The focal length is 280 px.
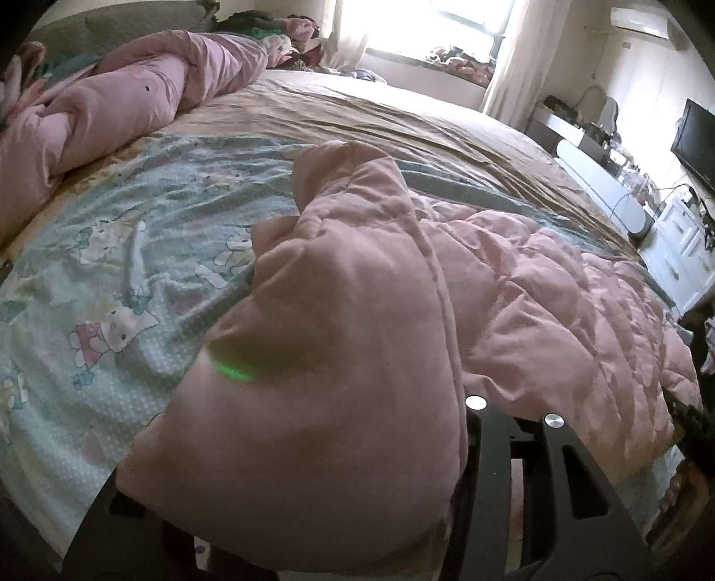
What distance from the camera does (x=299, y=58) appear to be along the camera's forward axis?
143.3 centimetres

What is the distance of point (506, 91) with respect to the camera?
1830mm

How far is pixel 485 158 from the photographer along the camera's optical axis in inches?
24.50

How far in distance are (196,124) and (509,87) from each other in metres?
2.667

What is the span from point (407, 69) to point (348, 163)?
272.1cm

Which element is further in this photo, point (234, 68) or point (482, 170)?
point (234, 68)

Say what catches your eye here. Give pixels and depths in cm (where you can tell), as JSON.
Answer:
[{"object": "pale green cartoon sheet", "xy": [111, 267]}, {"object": "bed", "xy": [380, 116], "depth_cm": 70.6}, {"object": "twisted pink duvet", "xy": [133, 98]}, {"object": "pink quilted coat", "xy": [536, 286], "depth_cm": 13.0}]

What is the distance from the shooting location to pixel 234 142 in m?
0.445

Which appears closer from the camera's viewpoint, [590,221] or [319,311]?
[319,311]

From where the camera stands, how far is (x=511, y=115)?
200.4 cm

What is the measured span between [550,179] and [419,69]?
210.7 cm

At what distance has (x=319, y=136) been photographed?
511mm

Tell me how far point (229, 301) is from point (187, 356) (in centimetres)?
6.2

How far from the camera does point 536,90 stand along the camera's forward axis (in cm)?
175.5

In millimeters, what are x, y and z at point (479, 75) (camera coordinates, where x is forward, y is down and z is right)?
(1885, -2014, 1176)

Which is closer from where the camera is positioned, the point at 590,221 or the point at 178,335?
the point at 178,335

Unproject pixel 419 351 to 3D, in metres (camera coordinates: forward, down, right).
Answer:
(0.074, 0.018, 0.017)

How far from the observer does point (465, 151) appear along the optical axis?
625 millimetres
